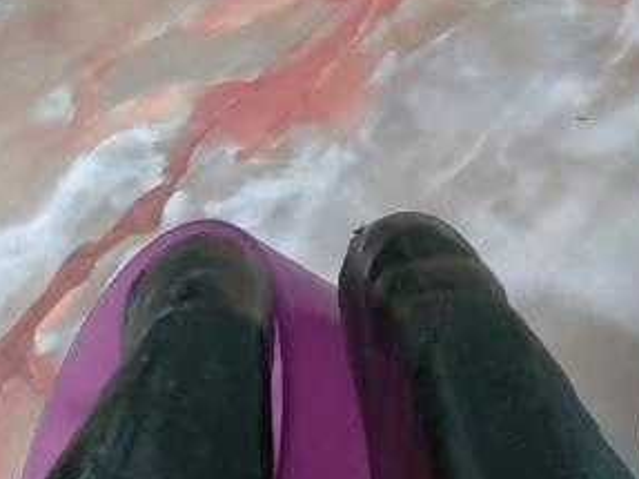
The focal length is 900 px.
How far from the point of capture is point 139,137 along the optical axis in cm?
30.2

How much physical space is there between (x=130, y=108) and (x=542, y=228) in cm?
15.6

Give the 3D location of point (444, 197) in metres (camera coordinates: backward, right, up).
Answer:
(-0.244, 0.033, 0.011)

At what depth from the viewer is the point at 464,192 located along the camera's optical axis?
0.797 feet

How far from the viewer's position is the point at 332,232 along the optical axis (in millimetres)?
248

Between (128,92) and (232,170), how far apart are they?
0.229 feet

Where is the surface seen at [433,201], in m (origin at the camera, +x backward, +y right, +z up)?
(-0.244, 0.030, 0.010)

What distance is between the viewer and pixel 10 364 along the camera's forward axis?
0.248 meters

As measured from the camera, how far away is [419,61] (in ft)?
0.925

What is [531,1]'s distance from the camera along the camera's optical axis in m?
0.283

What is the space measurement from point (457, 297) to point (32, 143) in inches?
10.60

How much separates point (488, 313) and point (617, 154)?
16.9 cm

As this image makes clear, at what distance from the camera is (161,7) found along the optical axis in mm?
353

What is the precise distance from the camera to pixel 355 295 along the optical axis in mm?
96

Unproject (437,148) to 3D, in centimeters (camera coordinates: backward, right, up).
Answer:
(-25.6, 3.2, 2.5)

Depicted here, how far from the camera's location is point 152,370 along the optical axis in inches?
2.69

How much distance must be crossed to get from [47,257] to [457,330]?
0.724 ft
